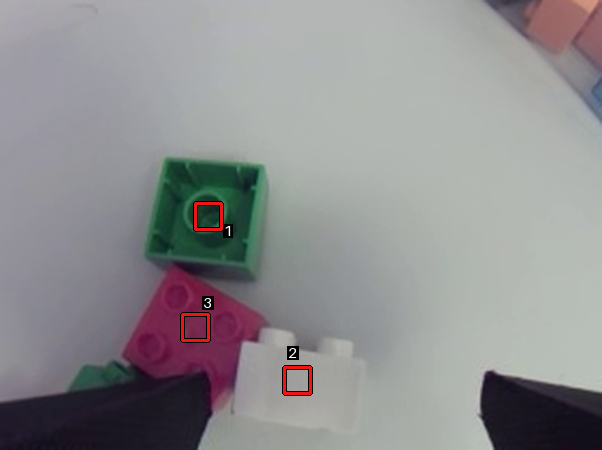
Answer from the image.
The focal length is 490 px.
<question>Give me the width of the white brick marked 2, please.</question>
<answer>approx. 0.020 metres</answer>
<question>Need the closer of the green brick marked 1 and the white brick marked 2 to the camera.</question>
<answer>the white brick</answer>
